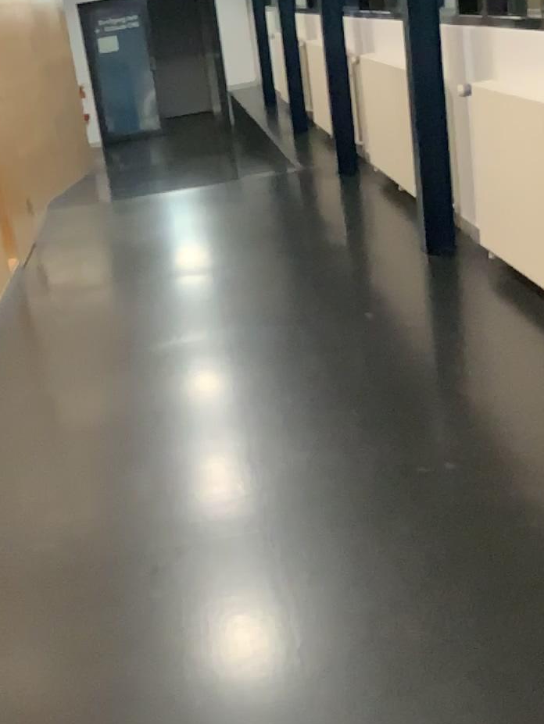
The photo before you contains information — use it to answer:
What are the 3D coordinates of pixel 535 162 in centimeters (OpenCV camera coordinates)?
(99, -75, 490)

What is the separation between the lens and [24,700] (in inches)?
108

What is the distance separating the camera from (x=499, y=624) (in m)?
2.80

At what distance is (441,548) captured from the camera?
320 cm

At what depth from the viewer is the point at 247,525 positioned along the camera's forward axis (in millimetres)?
3522

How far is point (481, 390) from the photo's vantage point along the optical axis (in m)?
4.32

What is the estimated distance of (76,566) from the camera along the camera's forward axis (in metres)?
3.41

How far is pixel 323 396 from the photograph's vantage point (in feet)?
14.8

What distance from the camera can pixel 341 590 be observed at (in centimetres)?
306

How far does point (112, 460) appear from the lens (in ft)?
13.8
